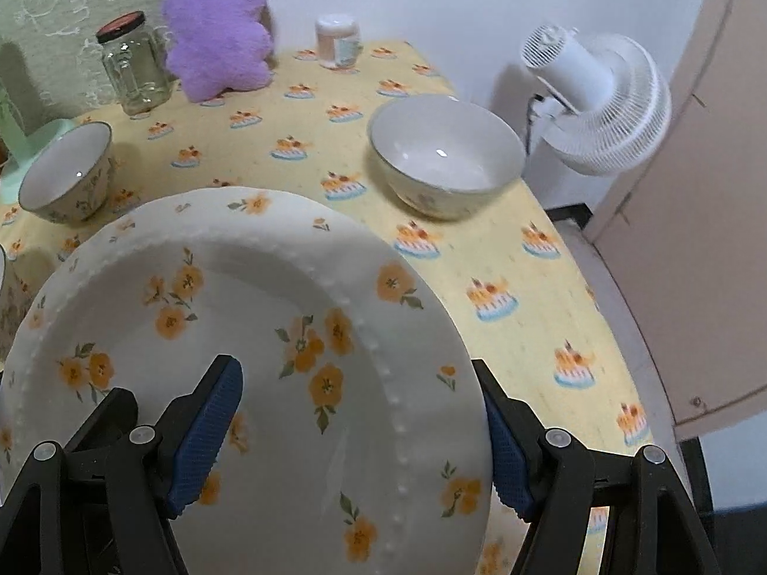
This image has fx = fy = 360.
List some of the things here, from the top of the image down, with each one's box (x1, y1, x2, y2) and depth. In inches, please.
1. glass jar: [96, 11, 170, 117], 14.0 in
2. small white jar: [316, 14, 361, 69], 16.9 in
3. white fan: [521, 24, 671, 176], 17.7 in
4. white bowl: [369, 95, 525, 219], 12.5 in
5. white bowl: [19, 122, 113, 224], 12.6 in

